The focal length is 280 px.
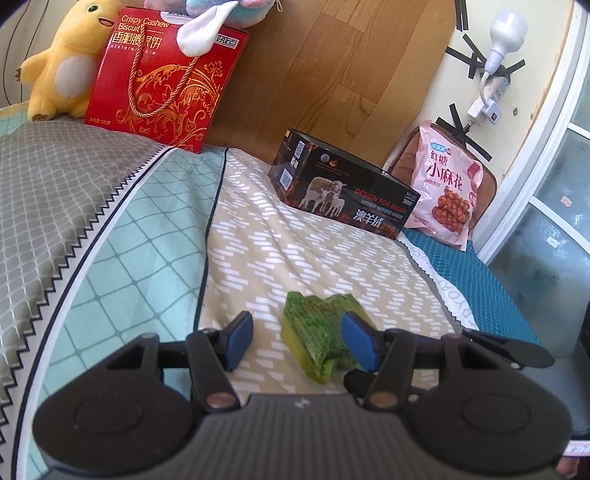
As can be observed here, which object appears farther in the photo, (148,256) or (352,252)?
(352,252)

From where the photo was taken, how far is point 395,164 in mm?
560

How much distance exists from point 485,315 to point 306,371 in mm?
345

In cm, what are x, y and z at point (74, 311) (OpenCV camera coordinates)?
(-12.1, 3.1, 10.7)

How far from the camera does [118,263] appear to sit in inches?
5.72

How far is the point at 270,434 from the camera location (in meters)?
0.049

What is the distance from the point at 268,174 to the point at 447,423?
0.415m

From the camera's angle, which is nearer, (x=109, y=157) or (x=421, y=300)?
(x=109, y=157)

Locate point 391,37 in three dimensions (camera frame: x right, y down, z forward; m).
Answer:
(0.172, -0.412, 0.382)

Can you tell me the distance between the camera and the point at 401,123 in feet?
1.622

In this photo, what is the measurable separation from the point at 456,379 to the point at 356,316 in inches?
2.65

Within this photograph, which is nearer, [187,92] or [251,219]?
[251,219]

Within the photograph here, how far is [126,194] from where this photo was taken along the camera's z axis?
19.2cm

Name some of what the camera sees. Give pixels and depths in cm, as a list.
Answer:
- bed [287, 258]: 23.7 cm

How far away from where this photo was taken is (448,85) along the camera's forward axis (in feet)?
1.529

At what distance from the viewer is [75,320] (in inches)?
4.09

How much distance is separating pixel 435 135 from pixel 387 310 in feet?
1.450

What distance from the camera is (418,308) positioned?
0.274 m
